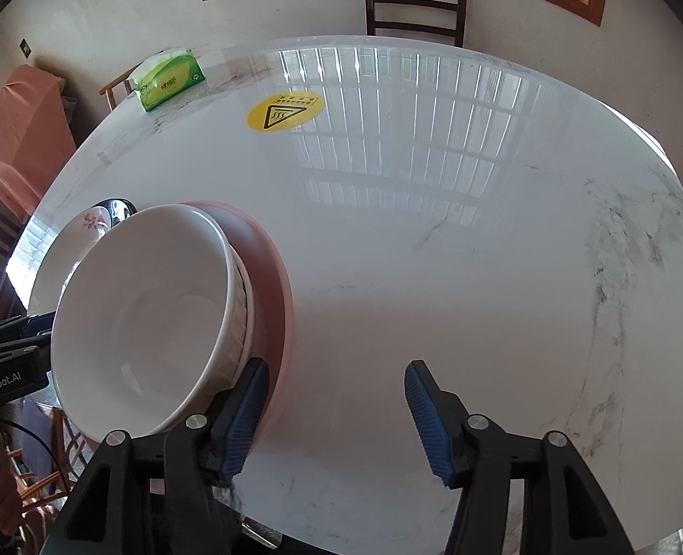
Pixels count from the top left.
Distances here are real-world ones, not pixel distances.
The Euclidean distance from pixel (x=221, y=187) to pixel (x=262, y=51) measures 419 mm.
The camera sees pixel (x=248, y=203) at a depth of 246 mm.
Comparing how far pixel (x=304, y=96) and pixel (x=151, y=408) are from the camera, the nearer is pixel (x=151, y=408).
Going straight from pixel (x=151, y=408) to pixel (x=304, y=96) covers 370 mm.
By my estimate, pixel (x=221, y=187) is 261 mm from the camera.
Measured from the camera, pixel (x=218, y=235) is 111 mm away.
The straight-line distance between pixel (x=218, y=235) and pixel (x=248, y=203) is 146 mm.
